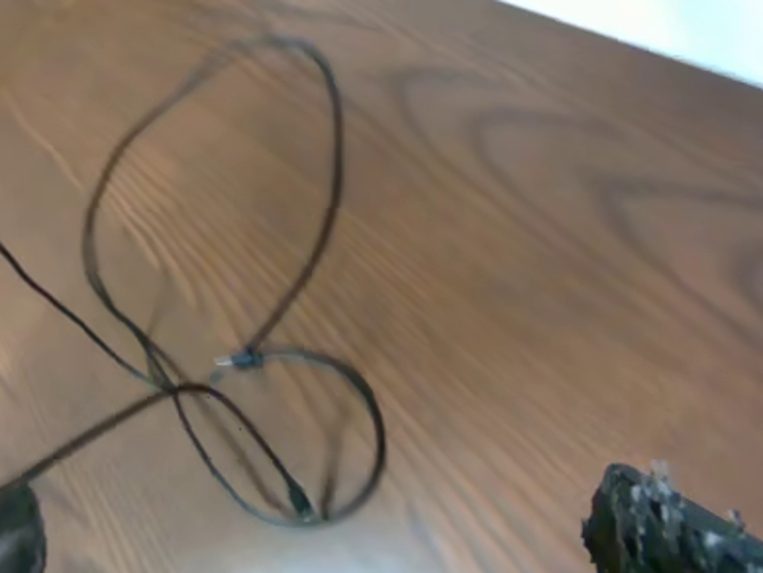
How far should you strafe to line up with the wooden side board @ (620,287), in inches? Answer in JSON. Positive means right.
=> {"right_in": 7.7}
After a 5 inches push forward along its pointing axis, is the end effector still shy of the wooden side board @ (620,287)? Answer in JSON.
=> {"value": true}
